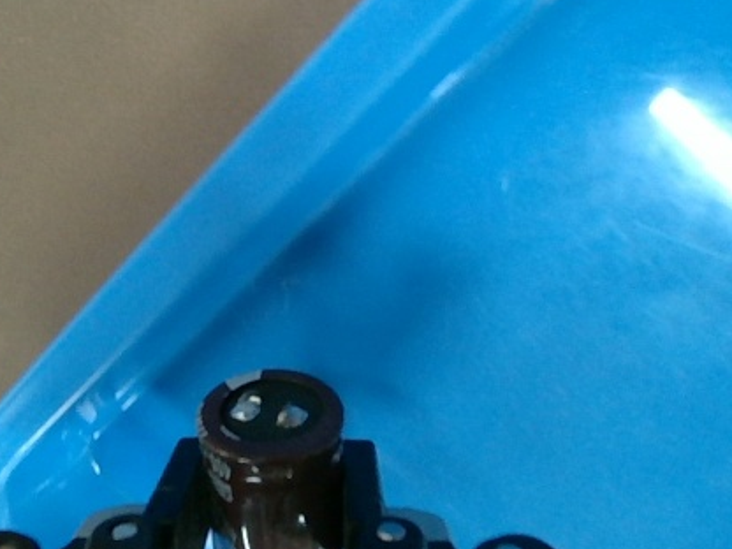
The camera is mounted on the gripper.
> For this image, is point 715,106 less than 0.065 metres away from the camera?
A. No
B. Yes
A
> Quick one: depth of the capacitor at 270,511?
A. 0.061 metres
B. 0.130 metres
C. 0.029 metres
B
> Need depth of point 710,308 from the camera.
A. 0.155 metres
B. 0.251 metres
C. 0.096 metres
A
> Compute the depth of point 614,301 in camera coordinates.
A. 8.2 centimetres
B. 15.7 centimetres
B
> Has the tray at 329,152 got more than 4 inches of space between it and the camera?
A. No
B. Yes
B
